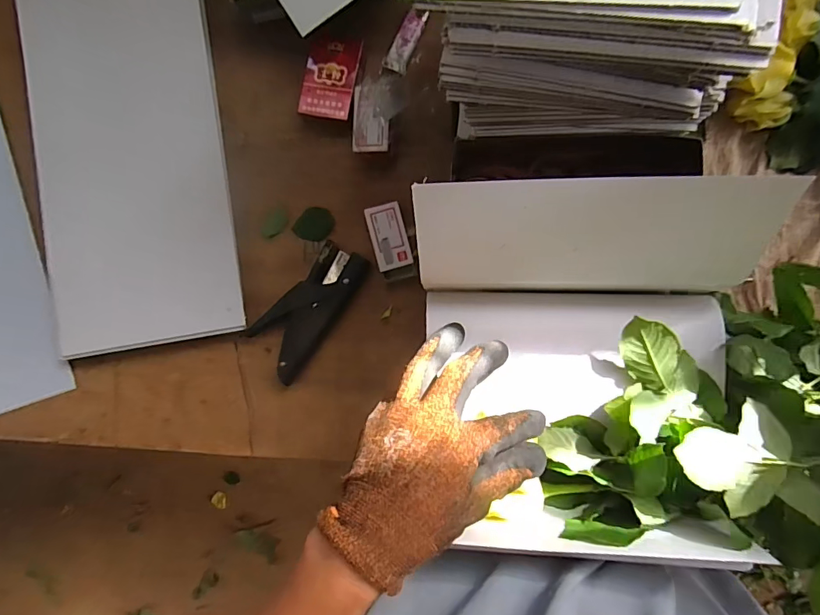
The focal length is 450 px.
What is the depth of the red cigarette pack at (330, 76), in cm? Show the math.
Endpoints: (337, 40), (322, 118)
Actual size ≈ 8.4 cm
Size in the image = √((337 - 322)² + (118 - 40)²) = 79 px
Distance = focal length × actual size / size in the image = 450 × 8.4 / 79 = 47.8 cm
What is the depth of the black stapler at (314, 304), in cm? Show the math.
Endpoints: (369, 265), (276, 368)
Actual size ≈ 14.7 cm
Size in the image = √((369 - 276)² + (368 - 265)²) = 139 px
Distance = focal length × actual size / size in the image = 450 × 14.7 / 139 = 47.6 cm
